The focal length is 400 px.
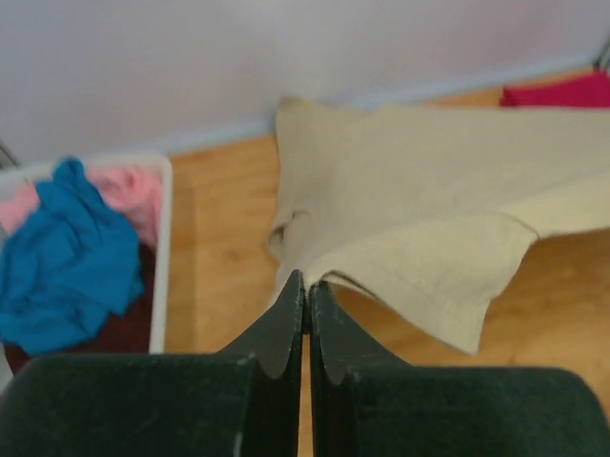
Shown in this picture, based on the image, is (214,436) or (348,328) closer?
(214,436)

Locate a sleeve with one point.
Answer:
(448, 288)

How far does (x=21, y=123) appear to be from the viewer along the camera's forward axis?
0.632 metres

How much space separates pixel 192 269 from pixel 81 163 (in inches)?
8.18

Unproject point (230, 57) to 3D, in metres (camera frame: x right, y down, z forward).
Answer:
(-0.118, -0.273, 0.641)

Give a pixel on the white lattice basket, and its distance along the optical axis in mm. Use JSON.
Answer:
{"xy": [164, 288], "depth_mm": 457}

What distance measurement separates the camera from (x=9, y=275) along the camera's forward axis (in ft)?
1.593

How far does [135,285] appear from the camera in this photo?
1.693 ft

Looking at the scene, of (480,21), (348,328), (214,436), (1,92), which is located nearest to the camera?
(214,436)

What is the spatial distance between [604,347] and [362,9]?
59.5 cm

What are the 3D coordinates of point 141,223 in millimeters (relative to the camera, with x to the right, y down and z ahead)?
(-222, -7, 549)

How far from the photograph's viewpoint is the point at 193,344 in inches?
20.70

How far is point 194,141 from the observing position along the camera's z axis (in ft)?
2.414

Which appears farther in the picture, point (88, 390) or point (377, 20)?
point (377, 20)

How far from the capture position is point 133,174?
552mm

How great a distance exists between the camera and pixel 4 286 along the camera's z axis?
0.477 metres

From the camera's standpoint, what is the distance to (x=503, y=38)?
759 mm

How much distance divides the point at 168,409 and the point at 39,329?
540 mm

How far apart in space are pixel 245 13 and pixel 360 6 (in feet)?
0.606
